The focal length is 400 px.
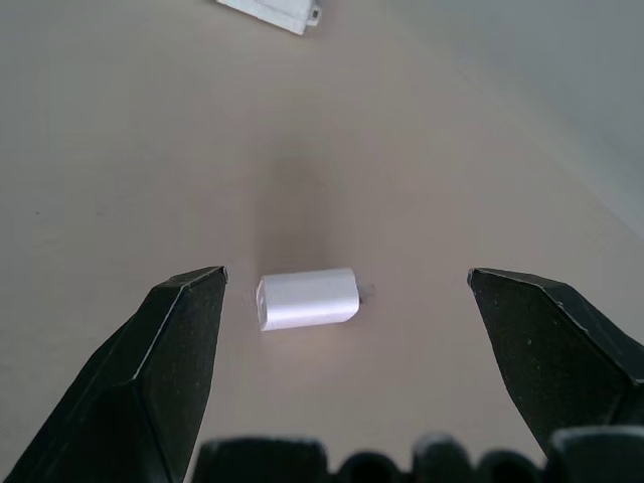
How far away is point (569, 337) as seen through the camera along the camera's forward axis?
66mm

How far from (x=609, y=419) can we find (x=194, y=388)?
7.0 centimetres

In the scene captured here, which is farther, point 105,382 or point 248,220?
point 248,220

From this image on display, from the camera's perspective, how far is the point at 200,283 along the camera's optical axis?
8.4cm

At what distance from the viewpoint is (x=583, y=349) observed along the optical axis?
2.50 inches

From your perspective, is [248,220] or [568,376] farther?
[248,220]

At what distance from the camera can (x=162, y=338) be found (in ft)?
0.212

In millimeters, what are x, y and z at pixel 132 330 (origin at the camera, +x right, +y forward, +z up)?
(-31, 65, -15)

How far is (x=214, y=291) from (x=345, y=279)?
116 millimetres

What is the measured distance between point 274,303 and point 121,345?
12.9 cm

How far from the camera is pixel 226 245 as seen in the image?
22.9 cm

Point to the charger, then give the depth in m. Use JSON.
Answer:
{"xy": [308, 297], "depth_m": 0.196}

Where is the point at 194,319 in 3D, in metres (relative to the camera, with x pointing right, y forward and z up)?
(-0.024, 0.079, -0.016)

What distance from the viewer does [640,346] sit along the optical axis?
62 mm

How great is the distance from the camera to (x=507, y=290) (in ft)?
0.281

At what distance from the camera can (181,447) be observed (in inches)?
2.74

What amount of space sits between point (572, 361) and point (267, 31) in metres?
0.314

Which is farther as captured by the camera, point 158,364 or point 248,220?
point 248,220
